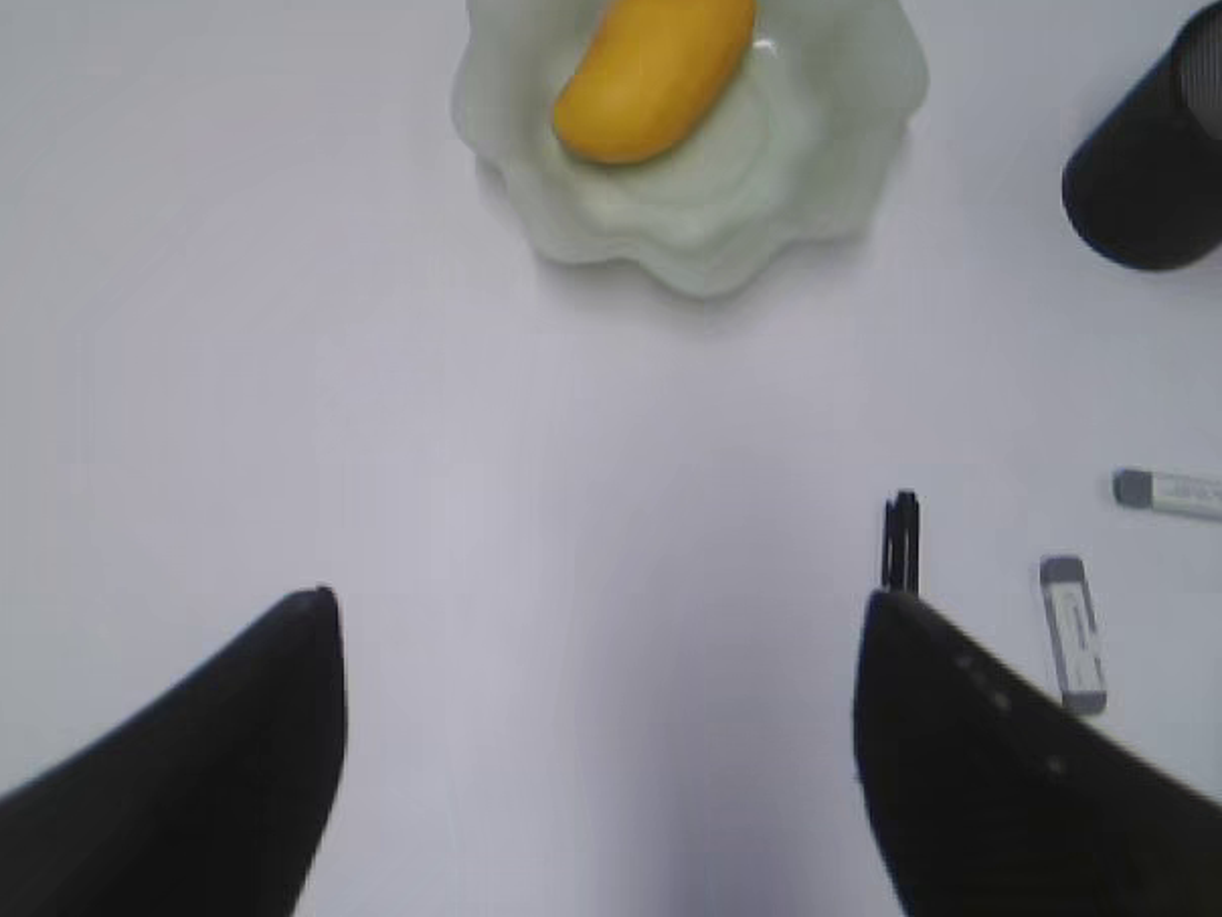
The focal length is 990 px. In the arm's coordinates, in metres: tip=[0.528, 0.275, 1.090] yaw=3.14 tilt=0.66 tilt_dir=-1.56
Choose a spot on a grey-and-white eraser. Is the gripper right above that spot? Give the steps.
Grey-and-white eraser: pixel (1133, 482)
Going straight down, the gripper lands at: (590, 689)
Gap right in the picture ≈ 0.235 m
Gap up in the picture ≈ 0.088 m
Picture right, in the arm's axes = (cos(yaw), sin(yaw)) = (cos(3.14), sin(3.14)) = (-1.000, 0.002)
Picture up, in the arm's axes = (-sin(yaw), cos(yaw)) = (-0.002, -1.000)
Move = gap right × picture right + gap up × picture up = 0.235 × (-1.000, 0.002) + 0.088 × (-0.002, -1.000) = (-0.235, -0.088) m
Target = tip + move = (0.528, 0.275) + (-0.235, -0.088) = (0.293, 0.187) m
Distance to move = √((-0.235)² + (-0.088)²) = 0.251 m
Lined up (within 0.02 m)? 0.251 ≥ 0.02, so no
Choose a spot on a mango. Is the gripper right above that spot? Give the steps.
Mango: pixel (670, 41)
Going straight down, the gripper lands at: (590, 689)
Gap right in the picture ≈ 0.034 m
Gap up in the picture ≈ 0.278 m
Picture right, in the arm's axes = (cos(yaw), sin(yaw)) = (cos(3.14), sin(3.14)) = (-1.000, 0.002)
Picture up, in the arm's axes = (-sin(yaw), cos(yaw)) = (-0.002, -1.000)
Move = gap right × picture right + gap up × picture up = 0.034 × (-1.000, 0.002) + 0.278 × (-0.002, -1.000) = (-0.035, -0.278) m
Target = tip + move = (0.528, 0.275) + (-0.035, -0.278) = (0.493, -0.003) m
Distance to move = √((-0.035)² + (-0.278)²) = 0.280 m
Lined up (within 0.02 m)? 0.280 ≥ 0.02, so no
